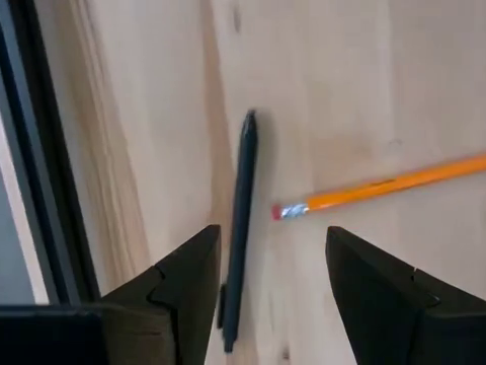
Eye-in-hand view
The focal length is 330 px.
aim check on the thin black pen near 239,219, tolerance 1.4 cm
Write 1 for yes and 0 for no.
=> 0
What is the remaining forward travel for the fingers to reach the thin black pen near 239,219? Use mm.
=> 71
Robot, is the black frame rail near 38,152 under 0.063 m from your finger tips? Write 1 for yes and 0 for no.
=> 0
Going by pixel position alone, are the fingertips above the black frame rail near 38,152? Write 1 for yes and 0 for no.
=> 0
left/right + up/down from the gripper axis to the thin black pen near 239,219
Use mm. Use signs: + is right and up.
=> (-16, -26)
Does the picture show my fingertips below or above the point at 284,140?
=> below
